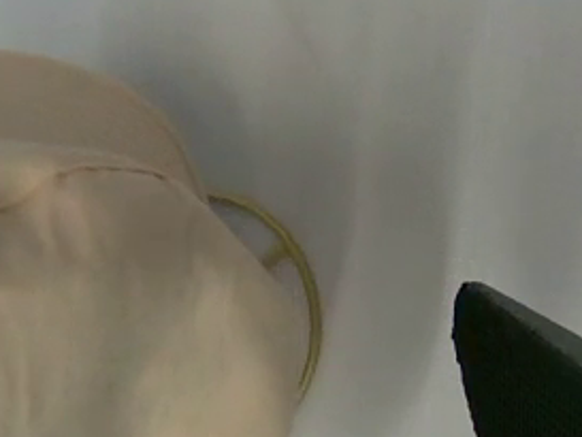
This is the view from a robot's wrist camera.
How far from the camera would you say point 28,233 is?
26.3 cm
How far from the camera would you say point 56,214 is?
26.9 cm
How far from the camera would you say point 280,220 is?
46.0 cm
